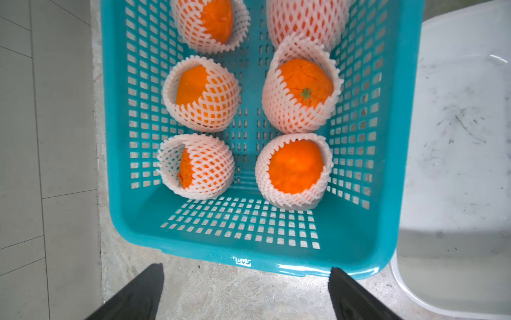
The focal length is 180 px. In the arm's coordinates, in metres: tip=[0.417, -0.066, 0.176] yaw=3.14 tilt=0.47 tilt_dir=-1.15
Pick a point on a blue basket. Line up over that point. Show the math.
Blue basket: at (276, 263)
Spot straight below the gripper: (269, 209)
Gap right in the picture ≈ 0.011 m
Gap up in the picture ≈ -0.027 m
Picture right, in the arm's axes = (cos(yaw), sin(yaw)) = (cos(3.14), sin(3.14)) = (-1.000, 0.002)
Picture up, in the arm's axes = (-sin(yaw), cos(yaw)) = (-0.002, -1.000)
Move = gap right × picture right + gap up × picture up = 0.011 × (-1.000, 0.002) + (-0.027) × (-0.002, -1.000) = (-0.011, 0.027) m
New position = tip + move = (0.417, -0.066) + (-0.011, 0.027) = (0.406, -0.039) m
Length of the move = √((-0.011)² + 0.027²) = 0.029 m
Already lined up (within 0.02 m)? 0.029 ≥ 0.02, so no
